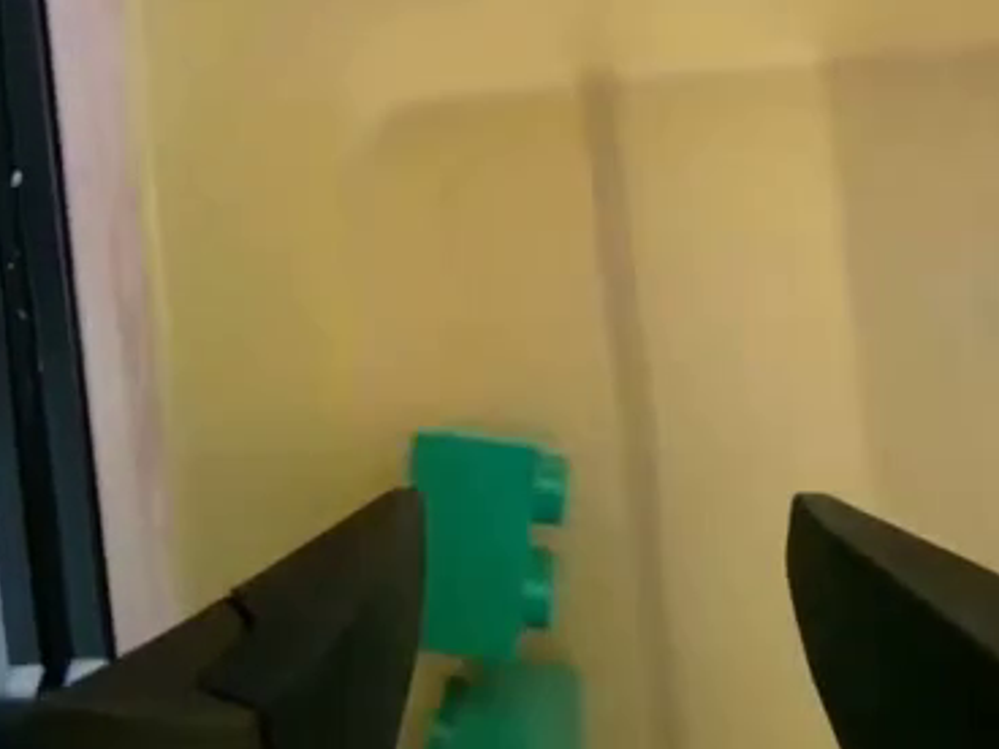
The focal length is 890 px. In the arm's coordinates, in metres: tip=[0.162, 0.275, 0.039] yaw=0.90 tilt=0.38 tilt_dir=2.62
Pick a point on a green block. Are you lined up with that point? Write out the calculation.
Green block: pixel (492, 484)
Going straight down, the gripper lands at: (602, 481)
Error right in the image ≈ -0.017 m
Error up in the image ≈ 0.003 m
Image right, in the arm's axes = (cos(yaw), sin(yaw)) = (cos(0.90), sin(0.90)) = (0.622, 0.783)
Image up, in the arm's axes = (-sin(yaw), cos(yaw)) = (-0.783, 0.622)
Move = error right * image right + error up * image up = -0.017 * (0.622, 0.783) + 0.003 * (-0.783, 0.622) = (-0.013, -0.011) m
Goal = tip + move = (0.162, 0.275) + (-0.013, -0.011) = (0.149, 0.264) m
Distance to move = sqrt((-0.013)^2 + (-0.011)^2) = 0.017 m
Lined up (within 0.02 m)? 0.017 < 0.02, so yes
